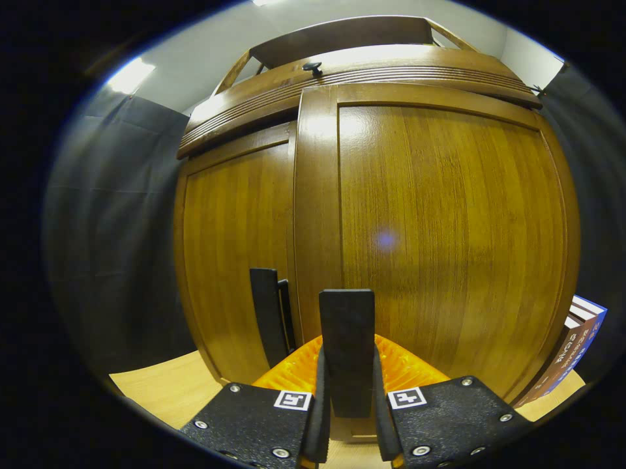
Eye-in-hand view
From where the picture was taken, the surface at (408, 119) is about 6.7 in away.
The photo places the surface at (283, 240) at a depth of 9.3 in.
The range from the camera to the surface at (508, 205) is 5.5 in.
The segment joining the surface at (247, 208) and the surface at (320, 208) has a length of 4.6 in.
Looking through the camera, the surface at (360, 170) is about 7.2 in away.
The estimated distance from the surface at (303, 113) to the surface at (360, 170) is 4.0 in.
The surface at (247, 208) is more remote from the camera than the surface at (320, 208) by 2.8 in.
